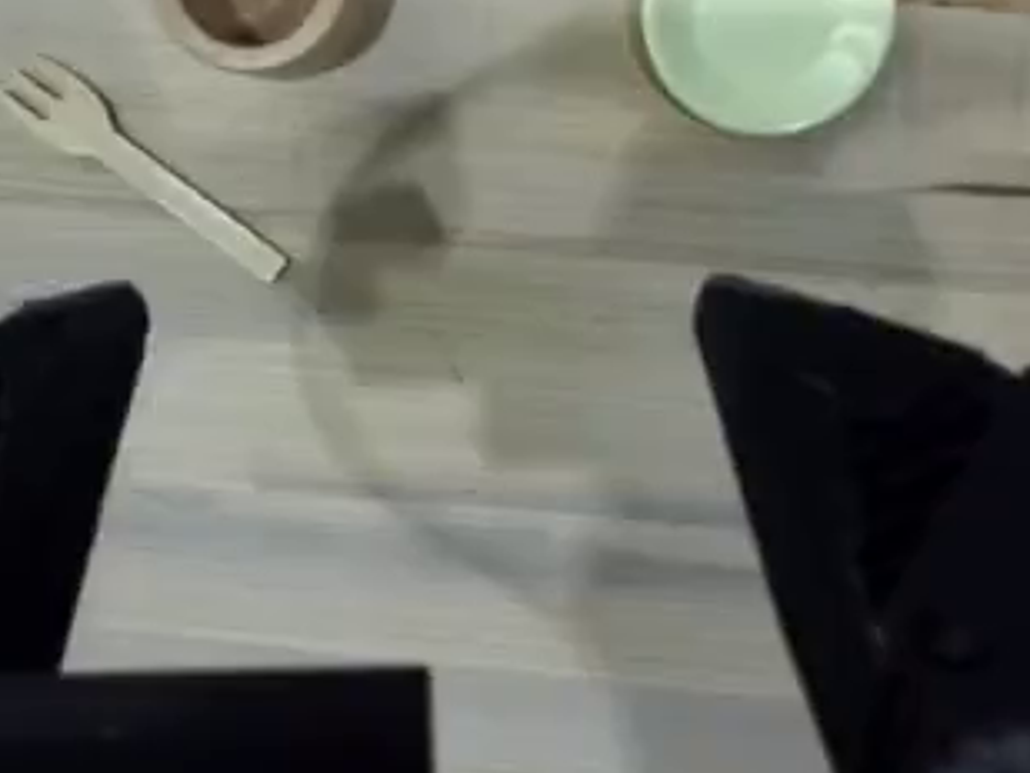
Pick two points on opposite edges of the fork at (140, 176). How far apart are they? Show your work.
Actual span ≈ 10.7 cm
Edges: (20, 70), (255, 277)
Span in the image = √((255 - 20)² + (277 - 70)²) = 313 px
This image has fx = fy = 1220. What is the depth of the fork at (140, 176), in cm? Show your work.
Distance from the camera = focal length × actual span / span in the image = 1220 × 10.7 / 313 = 41.7 cm
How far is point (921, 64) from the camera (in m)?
0.400
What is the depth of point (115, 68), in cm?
41.4
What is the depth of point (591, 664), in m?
0.421
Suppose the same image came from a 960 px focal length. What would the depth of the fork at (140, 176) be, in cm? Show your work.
Distance from the camera = focal length × actual span / span in the image = 960 × 10.7 / 313 = 32.8 cm
